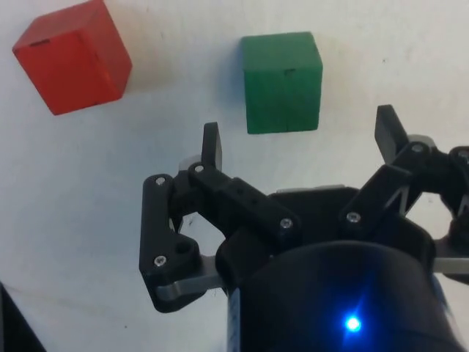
For my lab report, what is the width of the green block at (282, 64)? Give it in millimeters. Roughly is fine. Format: JSON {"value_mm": 48}
Can you estimate how long the green block at (282, 64) is? Give it in millimeters. Roughly is fine. Format: JSON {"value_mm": 68}
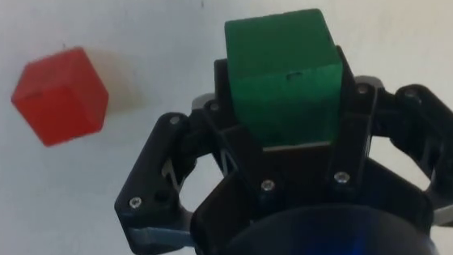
For my lab report, what is the width of the red block? Give it in millimeters. Roughly is fine. Format: JSON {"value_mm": 68}
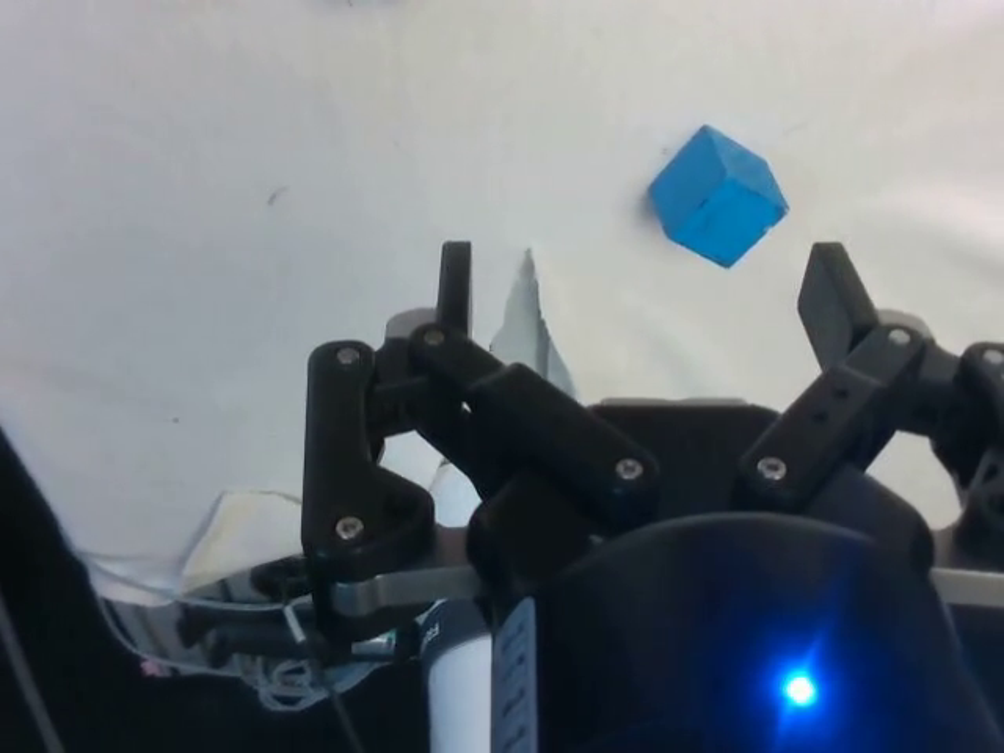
For my lab report, what is the width of the blue block? Give it in millimeters. Roughly is fine. Format: JSON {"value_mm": 68}
